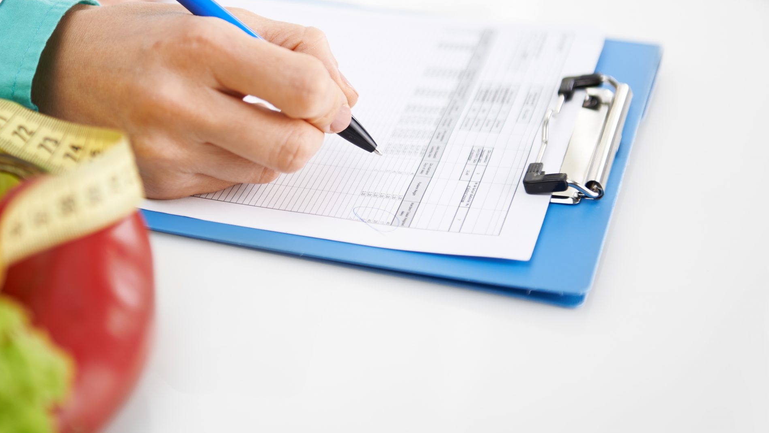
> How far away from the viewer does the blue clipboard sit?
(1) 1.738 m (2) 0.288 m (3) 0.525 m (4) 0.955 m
(3)
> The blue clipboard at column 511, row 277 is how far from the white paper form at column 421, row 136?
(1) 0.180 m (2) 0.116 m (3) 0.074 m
(2)
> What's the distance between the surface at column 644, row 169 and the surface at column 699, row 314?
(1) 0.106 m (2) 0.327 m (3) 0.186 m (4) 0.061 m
(1)
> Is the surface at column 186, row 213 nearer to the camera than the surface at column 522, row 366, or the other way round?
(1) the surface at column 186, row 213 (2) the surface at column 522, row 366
(2)
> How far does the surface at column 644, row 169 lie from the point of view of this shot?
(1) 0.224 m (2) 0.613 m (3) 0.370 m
(2)
